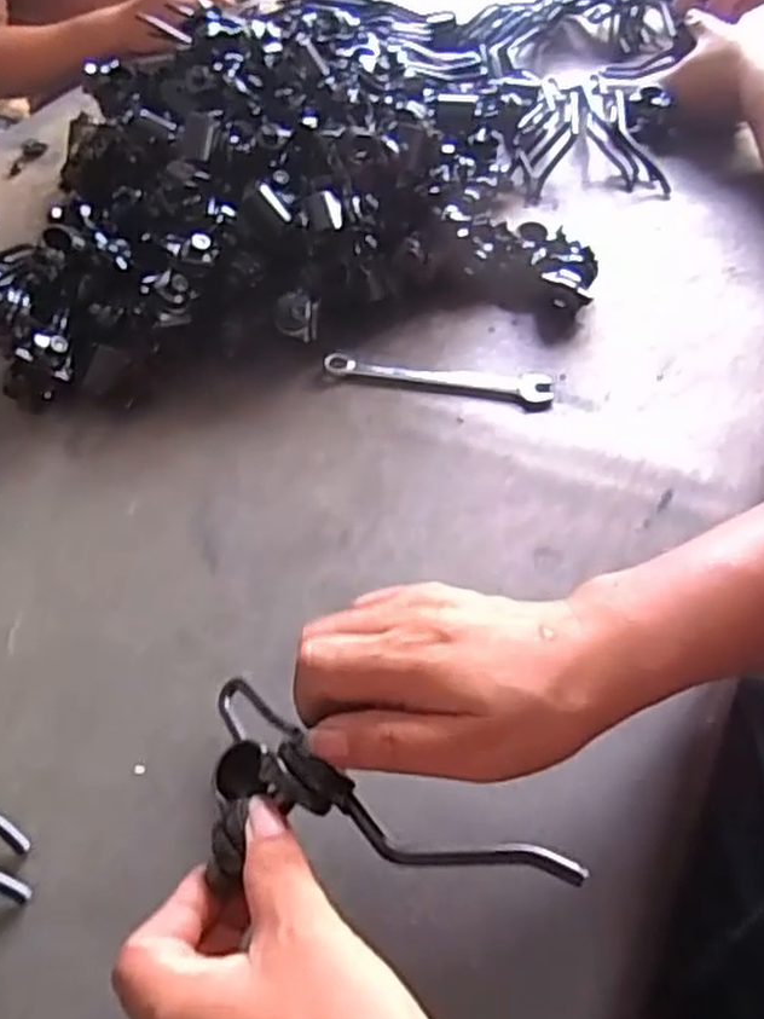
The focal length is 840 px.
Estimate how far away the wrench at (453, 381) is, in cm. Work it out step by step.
Opposite edges: (323, 370), (555, 394)
Real size parallel to the image plane: about 17.1 cm
Size in pixels = sqrt((555 - 323)^2 + (394 - 370)^2) = 233 px
Distance = focal length * real size / size in pixels = 840 * 17.1 / 233 = 61.6 cm
